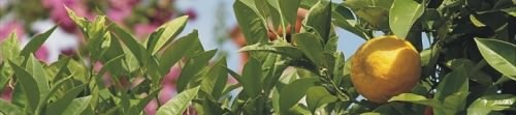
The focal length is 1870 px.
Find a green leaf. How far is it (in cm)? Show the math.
Location: (275, 49)
Opposite edges: (240, 48), (301, 52)
Span in pixels = √((301 - 240)² + (52 - 48)²) = 61 px
Real span ≈ 6.1 cm
Depth = focal length · real span / span in pixels = 1870 · 6.1 / 61 = 187.0 cm
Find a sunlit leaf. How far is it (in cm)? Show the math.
Location: (167, 33)
Opposite edges: (149, 51), (187, 16)
Span in pixels = √((187 - 149)² + (51 - 16)²) = 52 px
Real span ≈ 5.8 cm
Depth = focal length · real span / span in pixels = 1870 · 5.8 / 52 = 208.6 cm
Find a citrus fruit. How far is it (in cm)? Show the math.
Location: (385, 68)
Opposite edges: (352, 82), (418, 54)
Span in pixels = √((418 - 352)² + (82 - 54)²) = 72 px
Real span ≈ 7.1 cm
Depth = focal length · real span / span in pixels = 1870 · 7.1 / 72 = 184.4 cm
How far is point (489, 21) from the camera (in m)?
1.845
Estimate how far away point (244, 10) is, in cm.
195.8
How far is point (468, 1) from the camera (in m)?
1.856
